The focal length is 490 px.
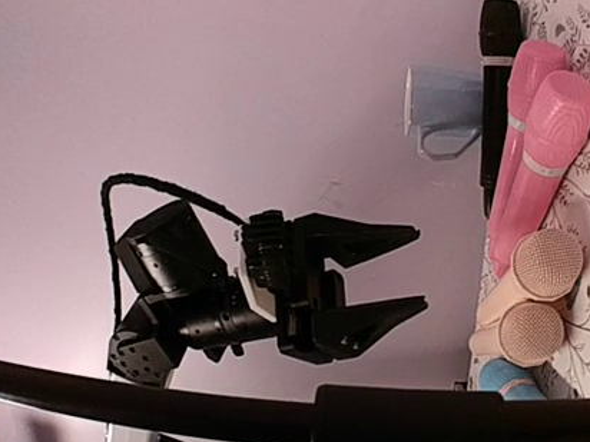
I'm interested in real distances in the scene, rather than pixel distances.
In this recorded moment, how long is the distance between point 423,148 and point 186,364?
1.643ft

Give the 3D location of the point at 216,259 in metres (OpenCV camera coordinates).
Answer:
(-0.062, 0.030, 0.385)

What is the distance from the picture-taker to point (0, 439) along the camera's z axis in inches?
33.87

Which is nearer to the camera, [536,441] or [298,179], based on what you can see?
[536,441]

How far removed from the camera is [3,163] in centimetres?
75.7

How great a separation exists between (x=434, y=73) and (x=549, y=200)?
0.722 ft

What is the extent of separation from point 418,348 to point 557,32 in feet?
1.62

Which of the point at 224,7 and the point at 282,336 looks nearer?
the point at 282,336

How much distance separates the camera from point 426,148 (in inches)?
19.83

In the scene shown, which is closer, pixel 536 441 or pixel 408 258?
pixel 536 441

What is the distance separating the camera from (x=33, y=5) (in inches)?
28.04

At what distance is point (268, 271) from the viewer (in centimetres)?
28.7

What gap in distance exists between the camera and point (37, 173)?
0.75 meters

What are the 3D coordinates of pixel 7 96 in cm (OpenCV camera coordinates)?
(-50.5, -22.0, 74.0)

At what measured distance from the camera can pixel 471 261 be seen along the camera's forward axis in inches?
25.96

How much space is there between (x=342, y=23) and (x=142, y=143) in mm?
340

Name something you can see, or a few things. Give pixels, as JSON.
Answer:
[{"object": "black microphone", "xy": [499, 87]}]

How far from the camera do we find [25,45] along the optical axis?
2.373ft
